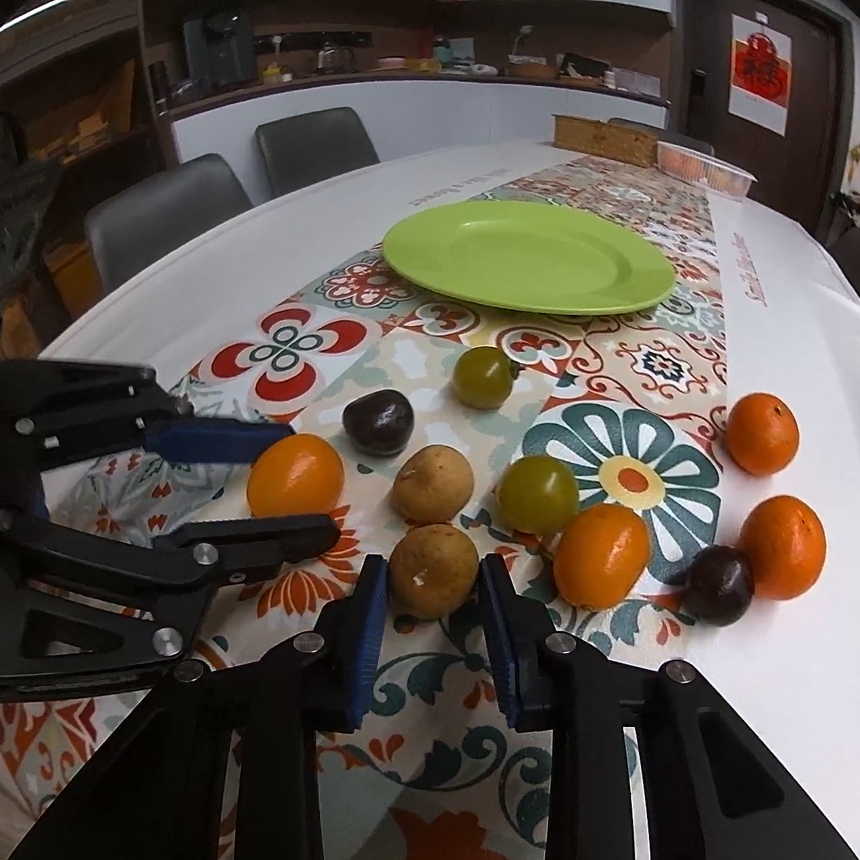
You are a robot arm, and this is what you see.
Query: Which half of the photo would you search to find the wooden box at (576, 132), right or left?
Result: right
Query: Would you need to add to the orange at (605, 548)'s x-coordinate to reach the centre's x?
Result: no
Query: Suppose a light puff of air blows the small brown round fruit at (432, 488) slightly toward the camera's left. Do the small brown round fruit at (432, 488) and the orange at (605, 548) end up further apart or closer together?
Result: further apart
